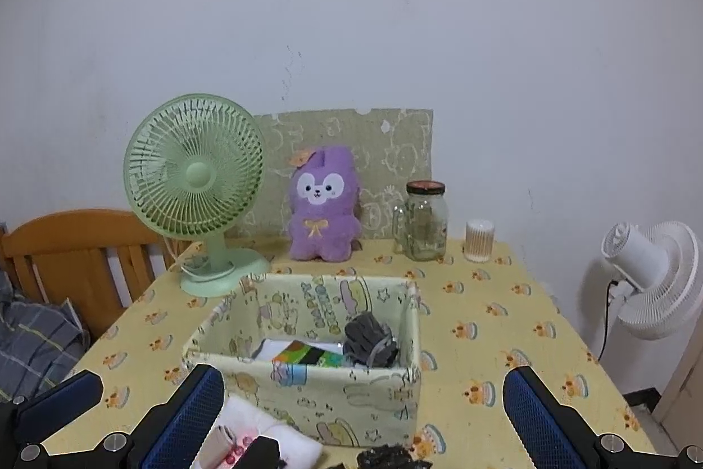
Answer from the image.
<question>the depth at the printed fabric box? Reply in plain English.</question>
<answer>The camera is 24.9 centimeters from the printed fabric box.</answer>
<question>the depth at the grey cloth? Reply in plain English.</question>
<answer>The camera is 35.3 centimeters from the grey cloth.</answer>
<question>the depth at the cotton-swab tub? Reply in plain English.</question>
<answer>The camera is 62.0 centimeters from the cotton-swab tub.</answer>
<question>the depth at the purple plush? Reply in plain English.</question>
<answer>The camera is 62.1 centimeters from the purple plush.</answer>
<question>the depth at the green desk fan at pixel x=197, y=184? Reply in plain English.</question>
<answer>The camera is 42.0 centimeters from the green desk fan at pixel x=197, y=184.</answer>
<question>the depth at the white floor fan at pixel x=652, y=274? Reply in plain English.</question>
<answer>The camera is 55.0 centimeters from the white floor fan at pixel x=652, y=274.</answer>
